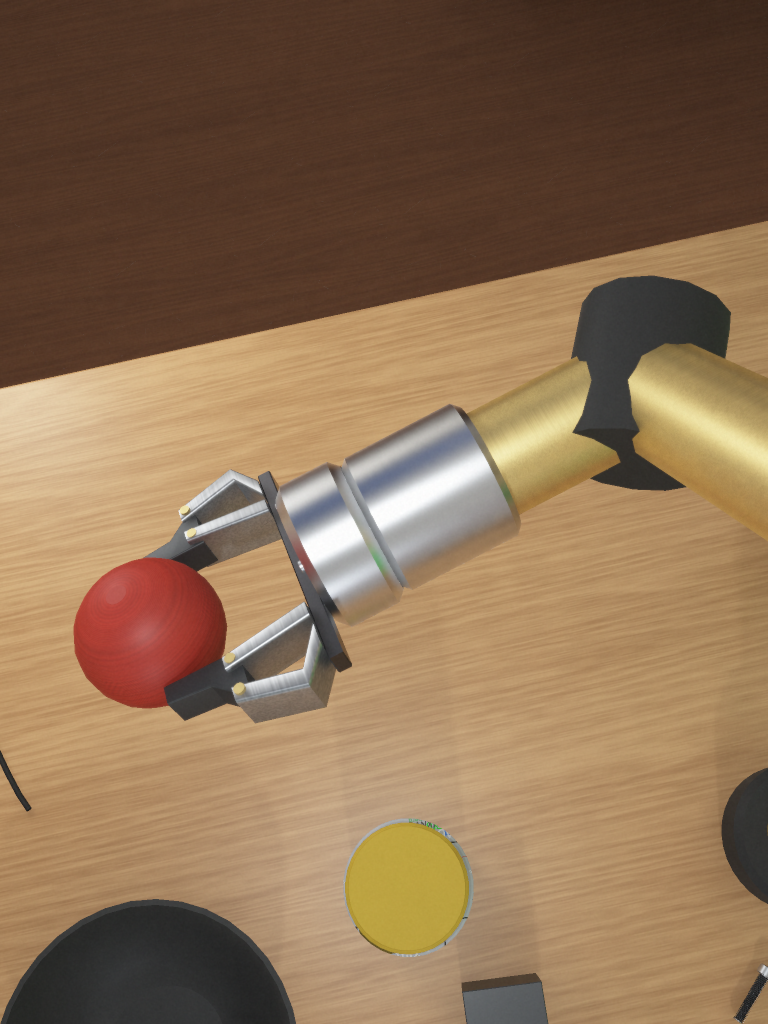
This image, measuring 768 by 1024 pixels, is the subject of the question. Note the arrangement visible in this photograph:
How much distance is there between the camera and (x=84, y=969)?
57.7 centimetres

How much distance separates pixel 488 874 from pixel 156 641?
299mm

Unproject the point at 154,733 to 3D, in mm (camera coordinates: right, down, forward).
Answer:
(-140, 135, 637)

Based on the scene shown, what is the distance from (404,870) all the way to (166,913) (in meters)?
0.146

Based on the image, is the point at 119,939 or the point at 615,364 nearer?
the point at 615,364

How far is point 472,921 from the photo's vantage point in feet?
1.943

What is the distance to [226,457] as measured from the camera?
692 millimetres

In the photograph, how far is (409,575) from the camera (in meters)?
0.405

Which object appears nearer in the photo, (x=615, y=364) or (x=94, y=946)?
(x=615, y=364)

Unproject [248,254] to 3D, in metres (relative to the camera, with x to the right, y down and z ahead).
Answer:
(-0.234, -0.444, 1.795)

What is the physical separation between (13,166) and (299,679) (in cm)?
177.3

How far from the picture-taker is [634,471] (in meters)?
0.422

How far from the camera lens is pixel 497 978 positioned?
579 millimetres

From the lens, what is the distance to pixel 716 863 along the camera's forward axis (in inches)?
23.39

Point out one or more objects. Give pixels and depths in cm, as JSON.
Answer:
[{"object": "bolt", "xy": [752, 993], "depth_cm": 56.6}]

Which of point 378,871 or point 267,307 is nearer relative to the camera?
point 378,871

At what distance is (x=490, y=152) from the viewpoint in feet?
6.007

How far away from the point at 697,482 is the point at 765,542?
1.067 ft
